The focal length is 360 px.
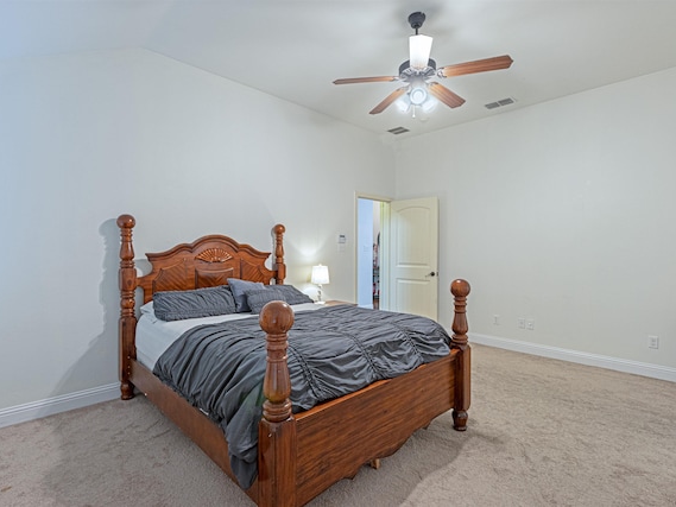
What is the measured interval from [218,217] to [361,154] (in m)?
2.42

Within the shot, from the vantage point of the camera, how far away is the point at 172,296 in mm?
2889

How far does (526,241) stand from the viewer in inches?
173

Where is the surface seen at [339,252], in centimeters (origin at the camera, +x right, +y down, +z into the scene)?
(1, -2, 489)

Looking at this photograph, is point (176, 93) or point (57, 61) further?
point (176, 93)

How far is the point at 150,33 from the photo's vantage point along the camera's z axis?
2883 mm

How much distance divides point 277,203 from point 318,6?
6.86ft

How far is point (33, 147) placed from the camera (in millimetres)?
2652

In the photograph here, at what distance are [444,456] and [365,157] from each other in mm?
4041

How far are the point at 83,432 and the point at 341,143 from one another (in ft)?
13.4

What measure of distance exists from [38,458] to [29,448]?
0.66 ft

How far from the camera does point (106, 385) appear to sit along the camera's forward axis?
9.76 ft

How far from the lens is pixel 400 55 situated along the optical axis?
318 centimetres

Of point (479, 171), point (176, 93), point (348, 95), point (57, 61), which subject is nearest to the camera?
point (57, 61)

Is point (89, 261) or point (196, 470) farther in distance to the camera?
point (89, 261)

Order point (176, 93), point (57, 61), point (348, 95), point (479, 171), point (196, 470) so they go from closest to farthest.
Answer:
point (196, 470)
point (57, 61)
point (176, 93)
point (348, 95)
point (479, 171)

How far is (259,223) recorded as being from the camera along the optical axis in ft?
13.2

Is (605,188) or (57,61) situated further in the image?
(605,188)

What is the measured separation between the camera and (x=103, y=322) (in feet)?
9.75

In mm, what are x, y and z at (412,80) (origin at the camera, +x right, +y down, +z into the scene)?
(557, -1295, 2704)

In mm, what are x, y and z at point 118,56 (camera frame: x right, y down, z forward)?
(-1849, -1658, 3025)

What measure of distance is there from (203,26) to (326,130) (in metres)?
2.11

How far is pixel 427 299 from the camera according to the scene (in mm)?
5242
